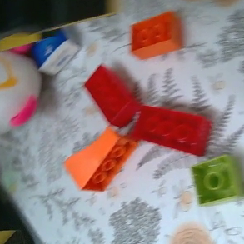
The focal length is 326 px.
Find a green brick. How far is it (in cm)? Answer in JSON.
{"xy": [217, 179], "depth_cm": 24.4}
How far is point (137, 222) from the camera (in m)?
0.296
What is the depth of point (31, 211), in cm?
38.2
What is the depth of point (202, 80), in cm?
29.2
